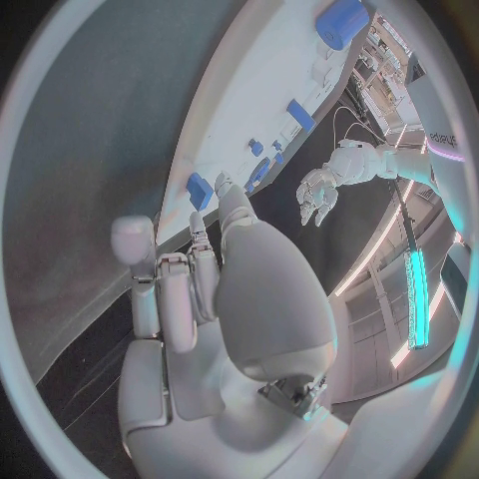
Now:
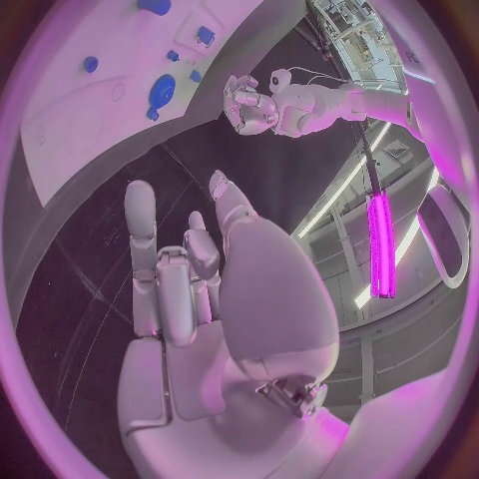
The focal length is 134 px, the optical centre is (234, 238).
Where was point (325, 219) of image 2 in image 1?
[362, 275]
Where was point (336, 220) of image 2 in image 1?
[373, 275]
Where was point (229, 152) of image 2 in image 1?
[277, 211]
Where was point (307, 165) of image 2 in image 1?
[348, 224]
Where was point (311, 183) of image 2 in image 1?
[351, 241]
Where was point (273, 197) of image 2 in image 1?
[316, 256]
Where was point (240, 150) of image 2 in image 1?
[288, 210]
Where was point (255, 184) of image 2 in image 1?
[300, 243]
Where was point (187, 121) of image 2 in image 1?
[256, 186]
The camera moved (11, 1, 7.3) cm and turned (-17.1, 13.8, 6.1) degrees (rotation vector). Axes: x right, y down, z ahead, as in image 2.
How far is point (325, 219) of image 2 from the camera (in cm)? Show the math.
Same point in image 1: (362, 275)
Lens distortion: too large to triangulate
Depth ≈ 258.6 cm
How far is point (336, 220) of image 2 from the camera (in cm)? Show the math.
Same point in image 1: (373, 275)
Lens distortion: too large to triangulate
Depth ≈ 229.2 cm
